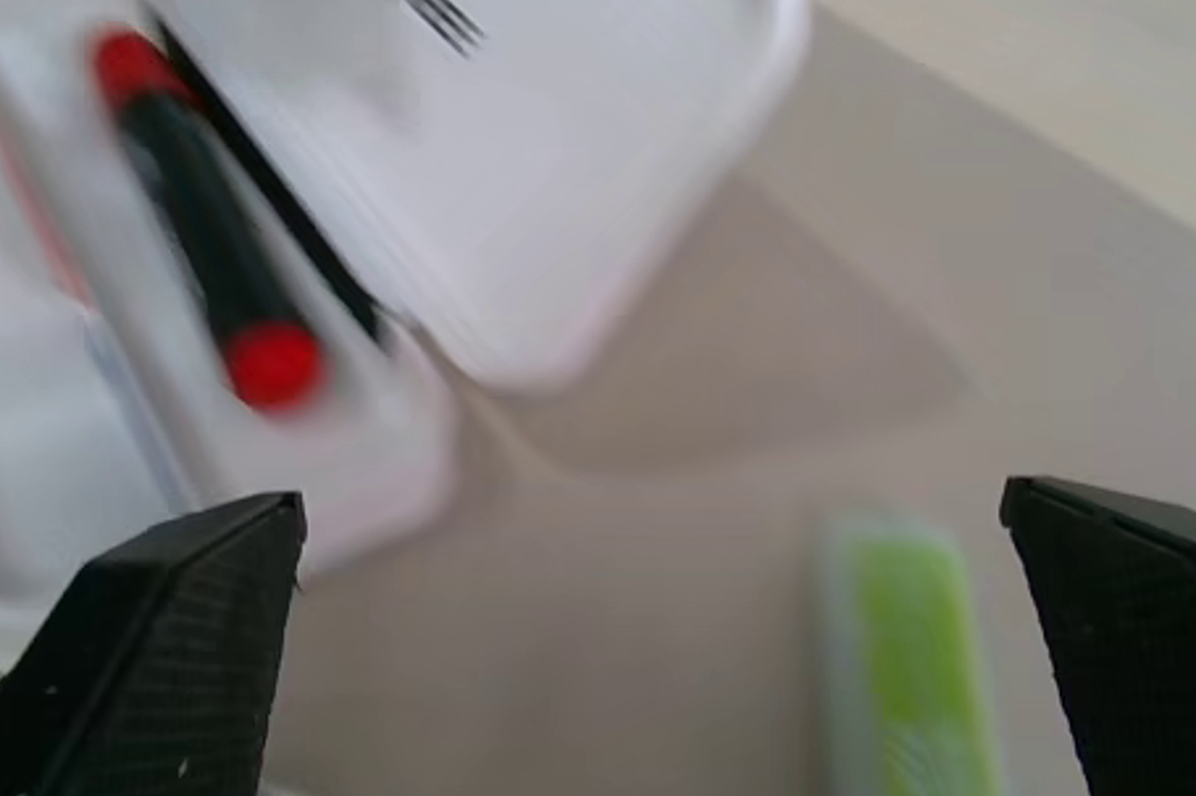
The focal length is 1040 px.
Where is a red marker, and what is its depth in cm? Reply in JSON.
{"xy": [269, 350], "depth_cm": 18.7}
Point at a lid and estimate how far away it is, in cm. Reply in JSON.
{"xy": [498, 35], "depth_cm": 19.7}
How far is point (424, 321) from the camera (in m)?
0.20
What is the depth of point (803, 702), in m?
0.16
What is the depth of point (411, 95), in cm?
21.1
